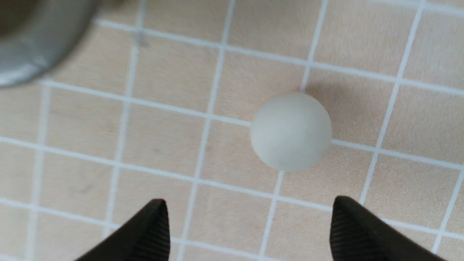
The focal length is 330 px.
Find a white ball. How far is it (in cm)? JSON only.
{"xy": [290, 134], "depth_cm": 14.9}
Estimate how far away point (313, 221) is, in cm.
19.4
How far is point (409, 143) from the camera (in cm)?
18.2
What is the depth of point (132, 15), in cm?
18.0
